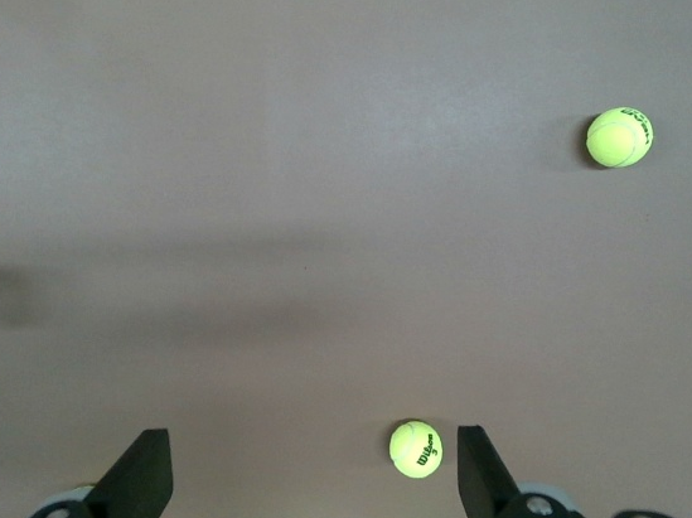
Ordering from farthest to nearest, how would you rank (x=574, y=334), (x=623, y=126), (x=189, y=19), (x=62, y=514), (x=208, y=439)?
(x=208, y=439) → (x=574, y=334) → (x=189, y=19) → (x=623, y=126) → (x=62, y=514)

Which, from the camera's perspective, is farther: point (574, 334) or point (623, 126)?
point (574, 334)

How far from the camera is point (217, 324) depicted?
0.647 meters

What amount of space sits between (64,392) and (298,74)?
53.1cm

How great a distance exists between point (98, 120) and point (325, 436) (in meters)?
0.507

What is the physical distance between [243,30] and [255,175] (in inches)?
6.74

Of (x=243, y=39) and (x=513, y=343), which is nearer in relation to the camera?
(x=243, y=39)

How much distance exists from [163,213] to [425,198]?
1.092 ft

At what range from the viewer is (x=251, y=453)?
68.0cm

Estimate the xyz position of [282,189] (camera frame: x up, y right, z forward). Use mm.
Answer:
(87, -79, 611)

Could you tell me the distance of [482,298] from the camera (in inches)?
24.83

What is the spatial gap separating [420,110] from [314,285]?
255 mm

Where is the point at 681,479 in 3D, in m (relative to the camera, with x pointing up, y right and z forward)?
(-0.307, 0.466, 0.672)

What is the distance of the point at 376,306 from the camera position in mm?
637

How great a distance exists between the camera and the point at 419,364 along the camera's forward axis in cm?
65.0

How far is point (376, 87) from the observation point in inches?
23.06

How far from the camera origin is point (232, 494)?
0.693m

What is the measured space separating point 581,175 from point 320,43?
357mm

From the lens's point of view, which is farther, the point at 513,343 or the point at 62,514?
the point at 513,343

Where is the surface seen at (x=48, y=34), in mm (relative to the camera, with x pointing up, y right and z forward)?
(271, -360, 583)

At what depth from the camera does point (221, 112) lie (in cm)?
59.6

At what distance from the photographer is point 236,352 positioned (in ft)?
2.143

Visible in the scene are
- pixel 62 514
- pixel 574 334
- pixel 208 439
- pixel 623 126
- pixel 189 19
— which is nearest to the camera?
pixel 62 514
